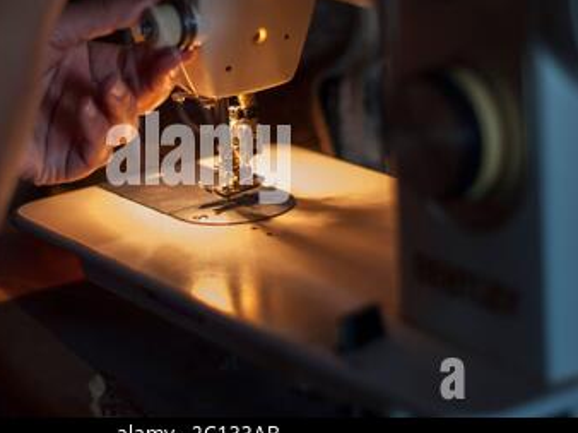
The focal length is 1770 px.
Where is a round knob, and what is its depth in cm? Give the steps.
Pixel: (448, 136)
Edges: (433, 76), (465, 199)
Apparent span = √((465 - 433)² + (199 - 76)²) = 127 px
Physical span ≈ 5.0 cm
Depth = focal length · physical span / apparent span = 1770 · 5.0 / 127 = 69.7 cm
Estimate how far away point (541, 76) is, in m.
0.675
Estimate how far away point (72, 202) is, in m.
0.949
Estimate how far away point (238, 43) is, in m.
0.861
